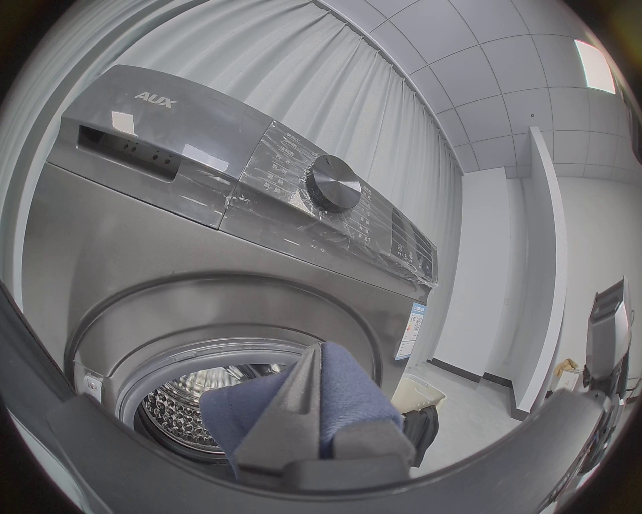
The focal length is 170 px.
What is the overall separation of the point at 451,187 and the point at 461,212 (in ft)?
1.880

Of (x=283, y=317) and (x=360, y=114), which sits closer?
(x=283, y=317)

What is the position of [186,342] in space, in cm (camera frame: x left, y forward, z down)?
(11.5, 11.8, 7.5)

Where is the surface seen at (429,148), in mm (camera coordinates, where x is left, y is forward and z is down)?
(-1206, 1520, -1176)

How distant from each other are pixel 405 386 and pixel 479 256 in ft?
6.971

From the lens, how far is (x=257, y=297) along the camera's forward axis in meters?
0.150

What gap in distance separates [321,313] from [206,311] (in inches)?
4.55

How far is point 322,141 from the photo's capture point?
810mm

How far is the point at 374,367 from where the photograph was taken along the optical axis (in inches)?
9.60

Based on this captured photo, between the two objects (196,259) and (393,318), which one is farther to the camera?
(393,318)

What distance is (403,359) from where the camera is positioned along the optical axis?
286mm

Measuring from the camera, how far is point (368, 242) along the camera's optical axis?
0.637 ft

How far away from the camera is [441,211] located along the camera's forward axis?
64.81 inches

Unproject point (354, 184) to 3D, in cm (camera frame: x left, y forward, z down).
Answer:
(-3.6, 17.3, -7.5)

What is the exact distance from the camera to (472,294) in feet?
5.745

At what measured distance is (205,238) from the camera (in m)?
0.116

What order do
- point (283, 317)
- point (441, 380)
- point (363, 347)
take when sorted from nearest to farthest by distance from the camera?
point (283, 317) < point (363, 347) < point (441, 380)

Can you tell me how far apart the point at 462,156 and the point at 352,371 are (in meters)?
3.347

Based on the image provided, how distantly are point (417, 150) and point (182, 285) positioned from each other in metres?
1.886

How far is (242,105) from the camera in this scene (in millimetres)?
123

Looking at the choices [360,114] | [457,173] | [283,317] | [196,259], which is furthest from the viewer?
[457,173]

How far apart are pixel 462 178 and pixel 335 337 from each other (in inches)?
137.44

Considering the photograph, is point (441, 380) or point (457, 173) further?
point (457, 173)
